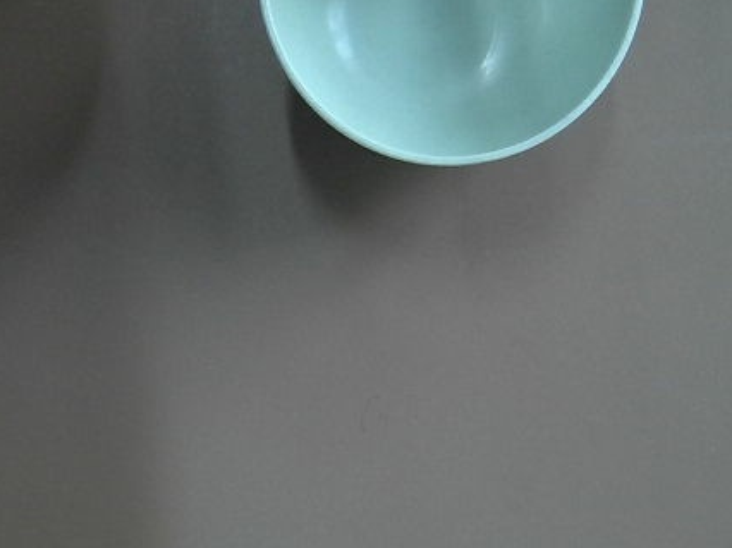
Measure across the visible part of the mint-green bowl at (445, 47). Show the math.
Physical size ≈ 12.4 cm
Edges: (275, 48), (628, 48)
Size in pixels = 628 - 275 = 353 px
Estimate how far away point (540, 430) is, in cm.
34.7
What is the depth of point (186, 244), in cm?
33.9
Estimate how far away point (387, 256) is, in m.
0.34
